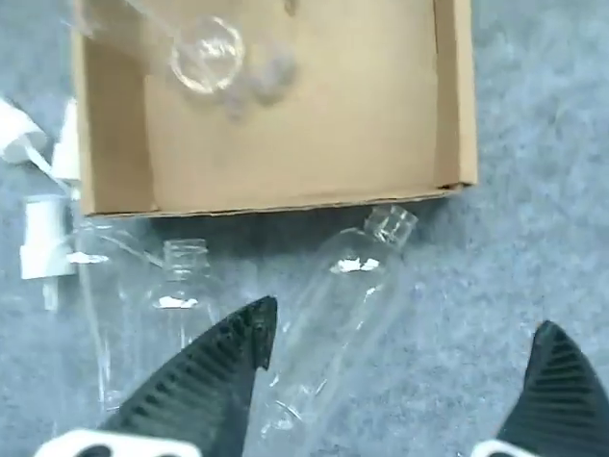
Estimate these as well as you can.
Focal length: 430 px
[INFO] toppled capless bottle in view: Yes
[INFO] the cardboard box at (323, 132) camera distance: 7.7 inches
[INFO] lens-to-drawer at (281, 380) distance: Can't see any drawer
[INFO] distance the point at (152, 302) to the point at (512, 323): 6.6 inches
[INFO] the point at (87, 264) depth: 9.0 inches
